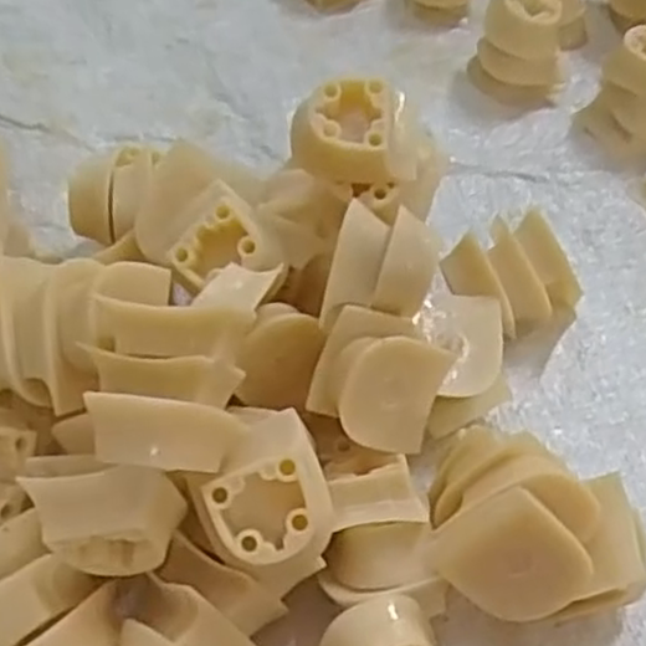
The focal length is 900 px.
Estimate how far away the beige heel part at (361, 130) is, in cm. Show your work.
Opposite edges: (290, 138), (413, 139)
Physical size ~ 4.5 cm
Apparent size = sqrt((413 - 290)**2 + (139 - 138)**2) = 123 px
Distance from the camera = focal length * physical size / apparent size = 900 * 4.5 / 123 = 32.9 cm
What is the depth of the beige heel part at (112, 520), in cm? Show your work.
Opposite edges: (35, 510), (187, 510)
Physical size ~ 4.4 cm
Apparent size = 187 - 35 = 152 px
Distance from the camera = focal length * physical size / apparent size = 900 * 4.4 / 152 = 26.1 cm
